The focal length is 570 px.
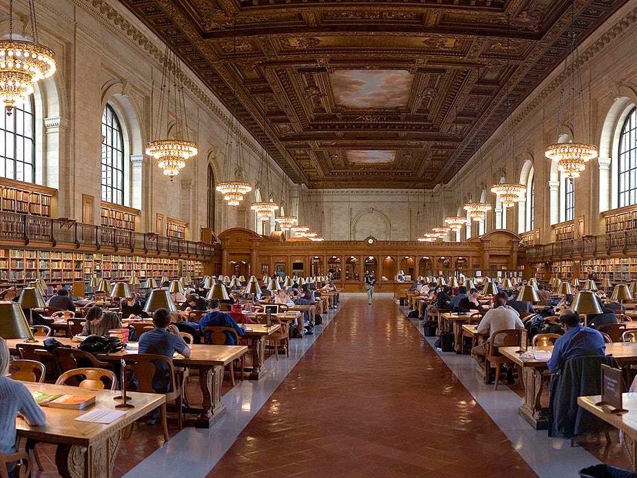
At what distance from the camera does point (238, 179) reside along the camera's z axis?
31.3 meters

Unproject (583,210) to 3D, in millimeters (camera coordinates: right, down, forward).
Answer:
(10094, -1107, 20822)

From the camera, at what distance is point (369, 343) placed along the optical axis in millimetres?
12202

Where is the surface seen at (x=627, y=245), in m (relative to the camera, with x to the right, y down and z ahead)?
(9.42, 0.19, 16.53)

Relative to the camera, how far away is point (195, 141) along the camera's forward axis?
82.0ft

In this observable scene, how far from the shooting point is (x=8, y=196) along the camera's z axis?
15.1m

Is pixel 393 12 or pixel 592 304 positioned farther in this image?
pixel 393 12

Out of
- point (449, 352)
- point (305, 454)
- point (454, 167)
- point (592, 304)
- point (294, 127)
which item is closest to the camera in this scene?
point (305, 454)

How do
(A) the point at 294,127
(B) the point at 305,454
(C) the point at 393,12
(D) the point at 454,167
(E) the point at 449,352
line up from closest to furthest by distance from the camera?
(B) the point at 305,454 < (E) the point at 449,352 < (C) the point at 393,12 < (A) the point at 294,127 < (D) the point at 454,167

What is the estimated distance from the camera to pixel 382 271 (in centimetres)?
3455

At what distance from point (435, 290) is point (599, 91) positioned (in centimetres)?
903

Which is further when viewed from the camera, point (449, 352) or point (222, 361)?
point (449, 352)

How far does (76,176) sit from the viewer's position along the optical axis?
668 inches

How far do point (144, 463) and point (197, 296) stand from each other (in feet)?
23.0

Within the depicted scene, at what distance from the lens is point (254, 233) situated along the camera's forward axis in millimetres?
30555

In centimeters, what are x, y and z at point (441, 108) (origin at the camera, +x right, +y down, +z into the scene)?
(553, -581, 2528)

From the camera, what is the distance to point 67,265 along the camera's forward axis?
54.7 feet

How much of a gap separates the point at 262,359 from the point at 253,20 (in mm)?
11284

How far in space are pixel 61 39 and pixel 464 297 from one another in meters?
12.6

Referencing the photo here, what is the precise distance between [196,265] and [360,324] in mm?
12758

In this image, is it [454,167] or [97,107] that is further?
[454,167]

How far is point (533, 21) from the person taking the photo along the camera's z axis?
16.0 meters

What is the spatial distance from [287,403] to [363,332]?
7490 millimetres
